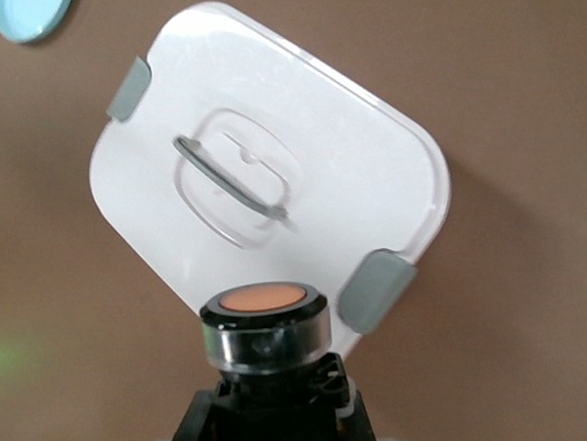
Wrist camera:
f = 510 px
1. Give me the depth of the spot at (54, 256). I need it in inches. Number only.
30.0
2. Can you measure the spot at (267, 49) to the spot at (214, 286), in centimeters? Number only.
20.9
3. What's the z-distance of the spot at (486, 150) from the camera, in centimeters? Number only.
49.5
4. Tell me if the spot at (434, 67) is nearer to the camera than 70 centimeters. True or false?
True
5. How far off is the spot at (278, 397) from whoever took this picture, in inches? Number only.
5.2
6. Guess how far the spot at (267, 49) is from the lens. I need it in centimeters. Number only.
43.7
